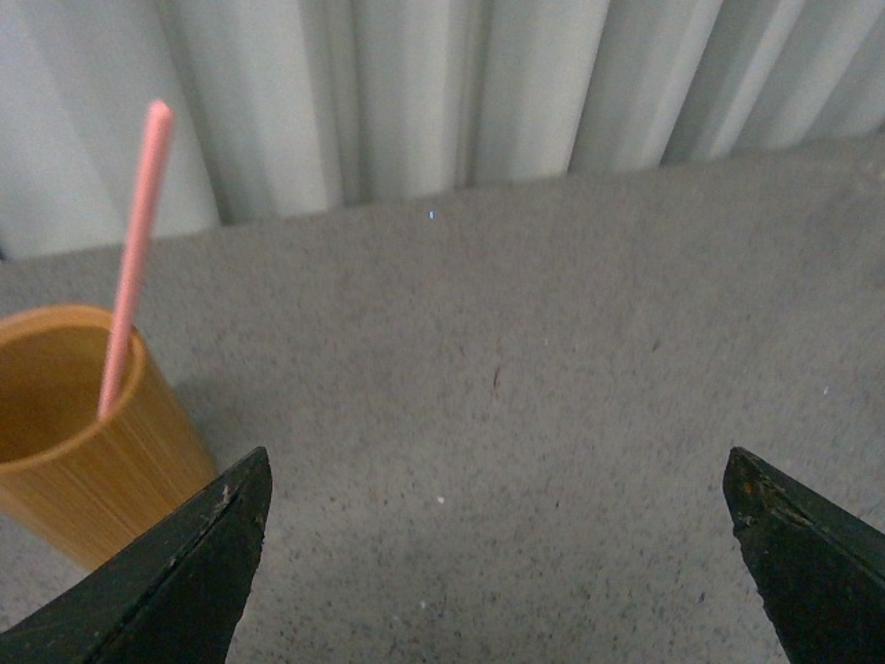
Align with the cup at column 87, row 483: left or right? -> left
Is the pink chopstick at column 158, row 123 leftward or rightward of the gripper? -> left
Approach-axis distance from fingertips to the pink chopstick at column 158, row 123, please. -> 13.1cm
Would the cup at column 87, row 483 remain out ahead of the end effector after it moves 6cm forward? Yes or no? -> yes
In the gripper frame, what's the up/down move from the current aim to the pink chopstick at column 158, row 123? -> up 3.9cm
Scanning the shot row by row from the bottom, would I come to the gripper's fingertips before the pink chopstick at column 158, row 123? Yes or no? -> yes
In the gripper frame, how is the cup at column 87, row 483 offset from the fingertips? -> left 14.6cm, down 8.5cm, forward 7.9cm
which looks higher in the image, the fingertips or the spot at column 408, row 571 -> the fingertips
